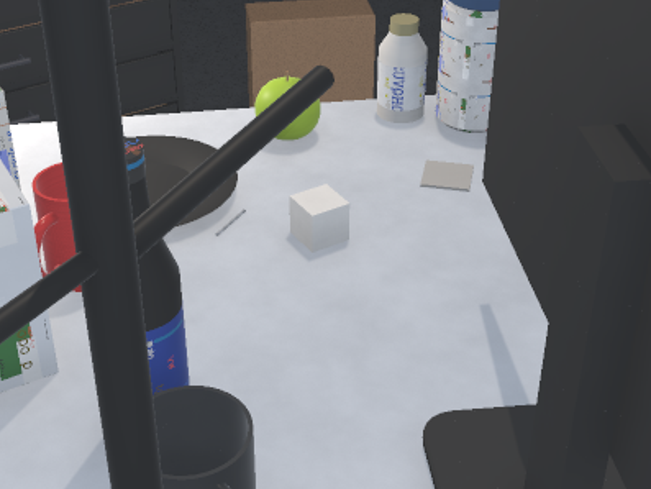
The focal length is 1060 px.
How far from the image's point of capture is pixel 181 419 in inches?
27.14

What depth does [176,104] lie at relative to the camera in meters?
2.344

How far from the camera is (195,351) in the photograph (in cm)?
82.8

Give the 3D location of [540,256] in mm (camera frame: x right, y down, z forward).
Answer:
(144, 8, 714)

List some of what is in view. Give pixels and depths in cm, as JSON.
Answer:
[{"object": "bottle", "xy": [402, 71], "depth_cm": 110.5}, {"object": "block", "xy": [318, 217], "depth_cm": 92.2}, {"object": "jar", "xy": [468, 51], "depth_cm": 106.6}]

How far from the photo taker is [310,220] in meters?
0.922

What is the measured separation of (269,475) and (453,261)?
29.1cm

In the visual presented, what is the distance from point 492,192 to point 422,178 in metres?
0.220

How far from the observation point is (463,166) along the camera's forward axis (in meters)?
1.059

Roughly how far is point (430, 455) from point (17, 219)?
32.4 centimetres

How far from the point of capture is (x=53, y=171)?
2.908ft

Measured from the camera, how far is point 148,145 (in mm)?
1075

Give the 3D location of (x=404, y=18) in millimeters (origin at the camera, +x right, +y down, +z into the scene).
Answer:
(82, -235, 1099)

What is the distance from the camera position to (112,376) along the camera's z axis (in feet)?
1.257
